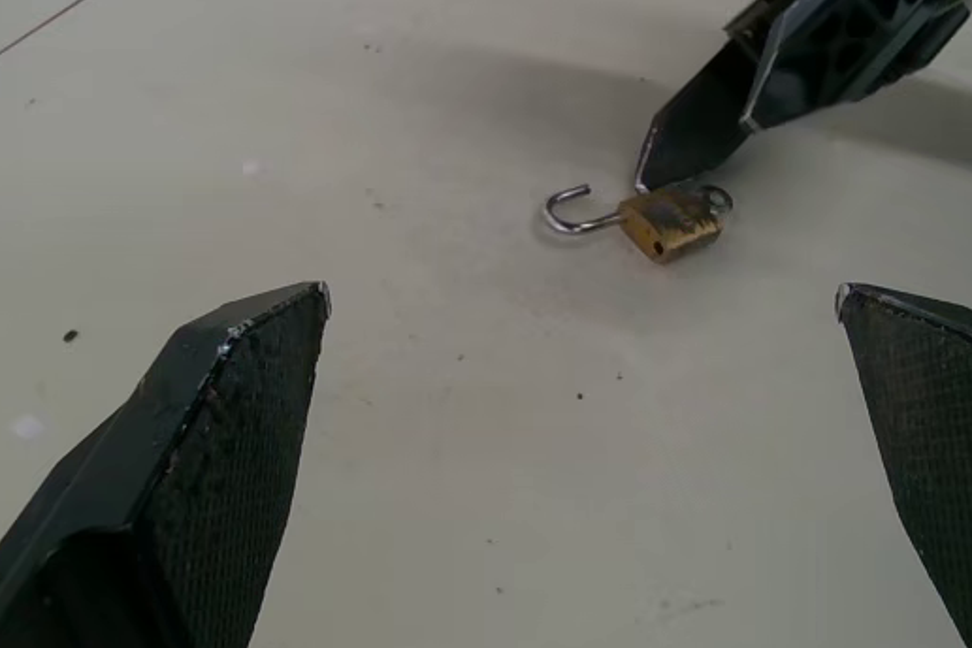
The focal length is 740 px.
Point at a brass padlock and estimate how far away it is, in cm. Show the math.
Location: (671, 221)
Opposite edges: (549, 225), (724, 222)
Size in pixels = sqrt((724 - 549)^2 + (225 - 222)^2) = 175 px
True size: about 5.3 cm
Depth = focal length * true size / size in pixels = 740 * 5.3 / 175 = 22.4 cm
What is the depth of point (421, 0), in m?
0.287
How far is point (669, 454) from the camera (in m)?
0.163
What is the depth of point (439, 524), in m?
0.141
